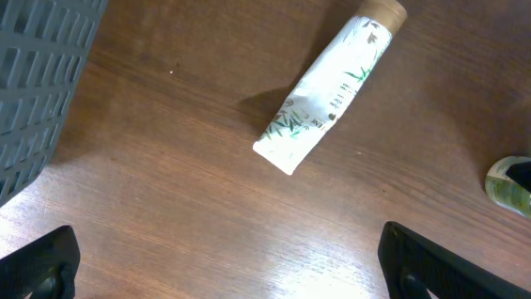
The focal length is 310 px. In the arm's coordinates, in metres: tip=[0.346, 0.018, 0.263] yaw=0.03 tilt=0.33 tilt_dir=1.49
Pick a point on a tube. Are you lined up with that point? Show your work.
Tube: at (319, 100)
Going straight down, the gripper lands at: (221, 132)
Offset right in the picture ≈ 0.106 m
Offset up in the picture ≈ 0.041 m
Picture right, in the arm's axes = (cos(yaw), sin(yaw)) = (cos(0.03), sin(0.03)) = (1.000, 0.030)
Picture up, in the arm's axes = (-sin(yaw), cos(yaw)) = (-0.030, 1.000)
Move = offset right × picture right + offset up × picture up = 0.106 × (1.000, 0.030) + 0.041 × (-0.030, 1.000) = (0.105, 0.044) m
New position = tip + move = (0.346, 0.018) + (0.105, 0.044) = (0.451, 0.062) m
Distance to move = √(0.105² + 0.044²) = 0.114 m
Lined up (within 0.02 m)? 0.114 ≥ 0.02, so no
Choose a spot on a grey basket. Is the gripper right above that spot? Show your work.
Grey basket: at (16, 13)
Going straight down, the gripper lands at: (221, 132)
Offset right in the picture ≈ -0.123 m
Offset up in the picture ≈ 0.093 m
Picture right, in the arm's axes = (cos(yaw), sin(yaw)) = (cos(0.03), sin(0.03)) = (1.000, 0.030)
Picture up, in the arm's axes = (-sin(yaw), cos(yaw)) = (-0.030, 1.000)
Move = offset right × picture right + offset up × picture up = -0.123 × (1.000, 0.030) + 0.093 × (-0.030, 1.000) = (-0.126, 0.089) m
New position = tip + move = (0.346, 0.018) + (-0.126, 0.089) = (0.220, 0.107) m
Distance to move = √((-0.126)² + 0.089²) = 0.154 m
Lined up (within 0.02 m)? 0.154 ≥ 0.02, so no
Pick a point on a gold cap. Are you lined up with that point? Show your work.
Gold cap: at (382, 8)
Going straight down, the gripper lands at: (221, 132)
Offset right in the picture ≈ 0.159 m
Offset up in the picture ≈ 0.132 m
Picture right, in the arm's axes = (cos(yaw), sin(yaw)) = (cos(0.03), sin(0.03)) = (1.000, 0.030)
Picture up, in the arm's axes = (-sin(yaw), cos(yaw)) = (-0.030, 1.000)
Move = offset right × picture right + offset up × picture up = 0.159 × (1.000, 0.030) + 0.132 × (-0.030, 1.000) = (0.155, 0.137) m
New position = tip + move = (0.346, 0.018) + (0.155, 0.137) = (0.501, 0.155) m
Distance to move = √(0.155² + 0.137²) = 0.207 m
Lined up (within 0.02 m)? 0.207 ≥ 0.02, so no
